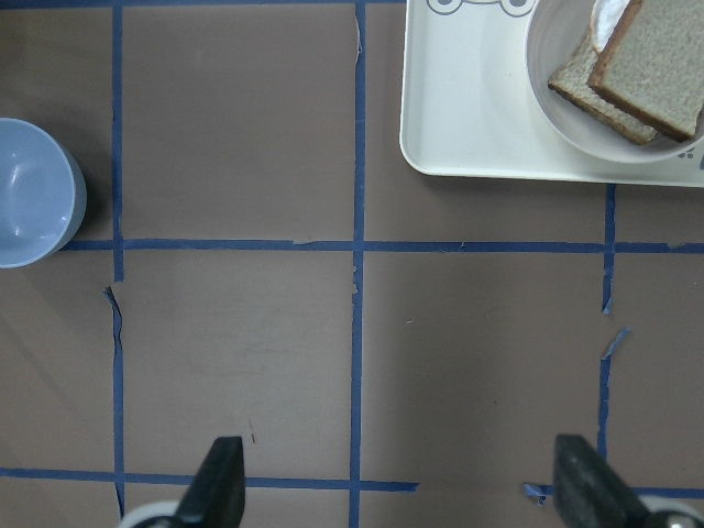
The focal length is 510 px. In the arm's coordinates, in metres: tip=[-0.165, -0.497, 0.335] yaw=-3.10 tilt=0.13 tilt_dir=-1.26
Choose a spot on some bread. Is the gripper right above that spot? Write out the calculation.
Bread: pixel (655, 65)
Going straight down, the gripper lands at: (383, 327)
Error right in the picture ≈ 0.239 m
Error up in the picture ≈ 0.227 m
Picture right, in the arm's axes = (cos(yaw), sin(yaw)) = (cos(-3.10), sin(-3.10)) = (-0.999, -0.042)
Picture up, in the arm's axes = (-sin(yaw), cos(yaw)) = (0.042, -0.999)
Move = error right × picture right + error up × picture up = 0.239 × (-0.999, -0.042) + 0.227 × (0.042, -0.999) = (-0.229, -0.237) m
Goal = tip + move = (-0.165, -0.497) + (-0.229, -0.237) = (-0.394, -0.734) m
Distance to move = √((-0.229)² + (-0.237)²) = 0.330 m
Lined up (within 0.02 m)? 0.330 ≥ 0.02, so no
